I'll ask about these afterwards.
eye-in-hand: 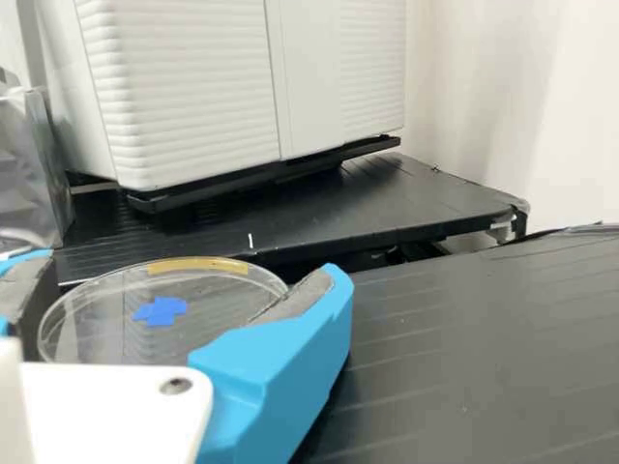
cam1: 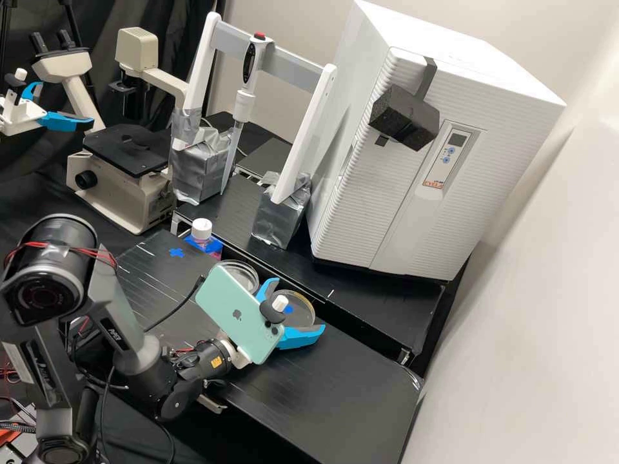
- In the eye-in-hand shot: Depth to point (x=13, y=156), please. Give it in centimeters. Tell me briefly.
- 30.0 cm or so.
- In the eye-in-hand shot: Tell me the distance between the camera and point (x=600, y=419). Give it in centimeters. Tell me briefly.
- Maybe 11.8 cm.
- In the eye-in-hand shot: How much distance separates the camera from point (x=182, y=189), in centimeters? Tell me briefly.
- Somewhere near 32.9 cm.
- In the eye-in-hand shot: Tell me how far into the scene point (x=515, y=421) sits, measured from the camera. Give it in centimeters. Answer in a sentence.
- The depth is 11.9 cm.
